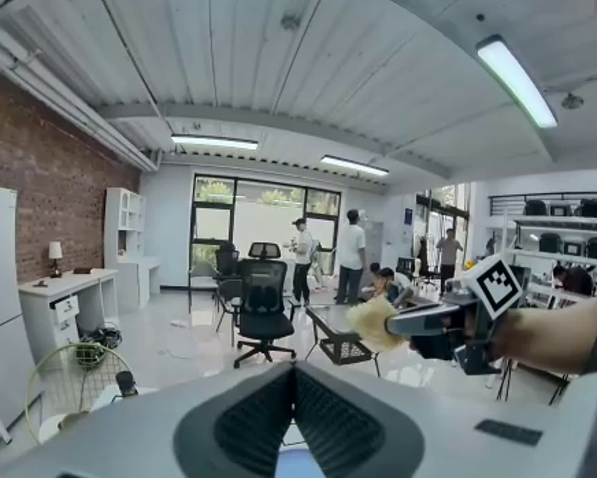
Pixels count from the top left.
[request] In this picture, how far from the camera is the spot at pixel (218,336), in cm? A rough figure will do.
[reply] about 228 centimeters
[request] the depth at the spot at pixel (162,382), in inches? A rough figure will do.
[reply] about 51 inches
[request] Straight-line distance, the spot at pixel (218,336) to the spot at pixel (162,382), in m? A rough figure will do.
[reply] about 0.99 meters
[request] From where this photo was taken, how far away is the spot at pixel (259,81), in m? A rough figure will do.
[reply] about 1.95 meters
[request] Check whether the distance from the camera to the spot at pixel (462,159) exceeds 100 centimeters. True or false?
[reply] true
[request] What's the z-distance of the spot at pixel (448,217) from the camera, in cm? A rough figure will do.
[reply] about 574 centimeters
